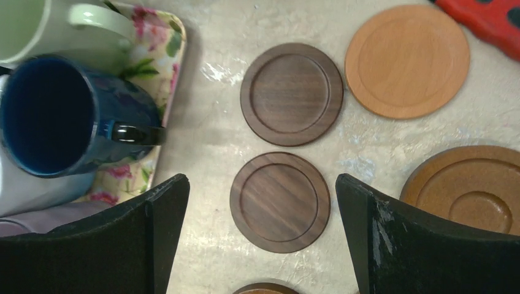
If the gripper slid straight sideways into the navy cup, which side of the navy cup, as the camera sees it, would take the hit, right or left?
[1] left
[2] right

[2] right

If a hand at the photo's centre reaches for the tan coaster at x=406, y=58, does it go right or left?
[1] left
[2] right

[2] right

